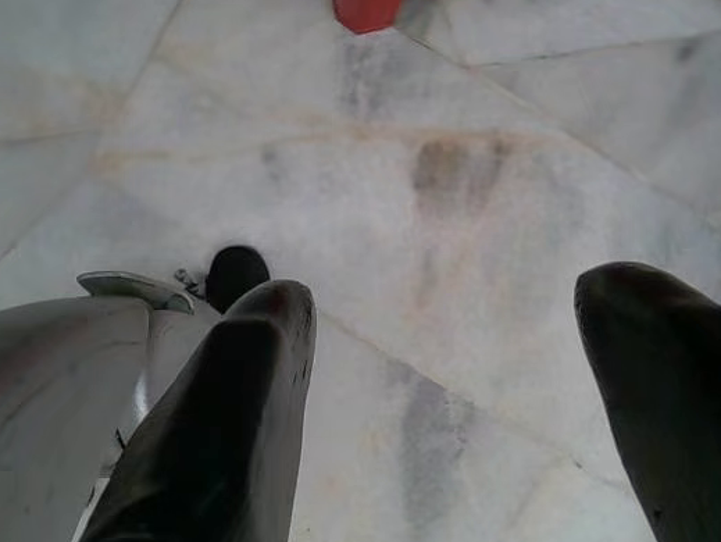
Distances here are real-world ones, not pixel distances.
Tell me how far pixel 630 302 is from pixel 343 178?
556mm

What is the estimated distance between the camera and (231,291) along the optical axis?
605 mm

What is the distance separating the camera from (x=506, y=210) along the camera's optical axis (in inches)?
24.76

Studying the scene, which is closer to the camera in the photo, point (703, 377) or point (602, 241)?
point (703, 377)

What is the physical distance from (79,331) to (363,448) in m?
0.51

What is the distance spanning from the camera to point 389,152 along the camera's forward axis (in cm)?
62.2

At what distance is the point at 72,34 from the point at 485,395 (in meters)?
0.61

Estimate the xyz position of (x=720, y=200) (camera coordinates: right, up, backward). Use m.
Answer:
(0.407, 0.079, -0.637)

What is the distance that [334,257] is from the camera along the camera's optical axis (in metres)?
0.63

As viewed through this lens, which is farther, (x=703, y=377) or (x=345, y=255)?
(x=345, y=255)

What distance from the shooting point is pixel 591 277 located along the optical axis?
94 mm

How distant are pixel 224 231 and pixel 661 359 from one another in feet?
1.92

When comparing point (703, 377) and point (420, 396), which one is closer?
point (703, 377)

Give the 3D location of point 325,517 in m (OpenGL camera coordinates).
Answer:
(-0.040, -0.281, -0.643)

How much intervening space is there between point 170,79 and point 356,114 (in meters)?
0.21

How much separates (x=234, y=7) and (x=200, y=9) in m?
0.04

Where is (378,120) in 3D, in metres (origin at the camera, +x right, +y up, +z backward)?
(0.020, 0.166, -0.620)

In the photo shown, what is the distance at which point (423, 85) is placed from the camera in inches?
24.37

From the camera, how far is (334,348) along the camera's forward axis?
632 mm

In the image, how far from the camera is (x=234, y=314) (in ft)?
0.24

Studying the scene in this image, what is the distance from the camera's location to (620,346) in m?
0.08
